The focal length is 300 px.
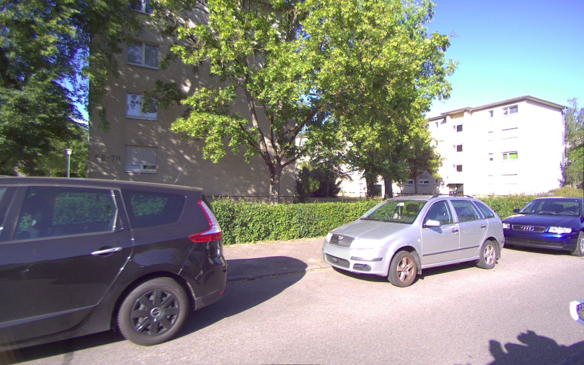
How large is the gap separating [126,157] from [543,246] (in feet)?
58.6

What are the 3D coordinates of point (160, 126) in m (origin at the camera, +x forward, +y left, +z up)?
(16.62, 7.42, 3.11)

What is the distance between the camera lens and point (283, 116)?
1252cm

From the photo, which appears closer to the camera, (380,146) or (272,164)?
(380,146)

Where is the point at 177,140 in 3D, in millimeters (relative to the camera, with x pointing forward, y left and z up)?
(17033, 6620, 2415)

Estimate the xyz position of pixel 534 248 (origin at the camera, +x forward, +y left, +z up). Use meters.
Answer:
(7.95, -6.38, -1.63)

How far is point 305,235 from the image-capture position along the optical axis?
30.6 feet

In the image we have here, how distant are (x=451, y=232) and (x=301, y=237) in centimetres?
453

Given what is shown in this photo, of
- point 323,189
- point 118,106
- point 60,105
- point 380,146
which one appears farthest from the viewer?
point 323,189

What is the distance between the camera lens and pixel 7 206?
2562 mm

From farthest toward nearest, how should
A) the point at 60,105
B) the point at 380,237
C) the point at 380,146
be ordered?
the point at 380,146, the point at 60,105, the point at 380,237

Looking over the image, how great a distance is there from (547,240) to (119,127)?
1796 centimetres

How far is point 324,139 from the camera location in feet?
50.8

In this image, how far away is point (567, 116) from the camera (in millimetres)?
47860

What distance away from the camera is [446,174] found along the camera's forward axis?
4203 centimetres

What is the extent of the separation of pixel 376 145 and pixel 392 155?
2104 centimetres

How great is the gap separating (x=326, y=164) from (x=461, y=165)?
1845cm

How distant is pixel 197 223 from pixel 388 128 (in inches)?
525

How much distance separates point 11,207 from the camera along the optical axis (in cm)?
259

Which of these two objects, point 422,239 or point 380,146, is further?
point 380,146

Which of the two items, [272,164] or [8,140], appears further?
[272,164]

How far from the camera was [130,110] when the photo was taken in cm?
1626

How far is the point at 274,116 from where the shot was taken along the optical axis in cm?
1273
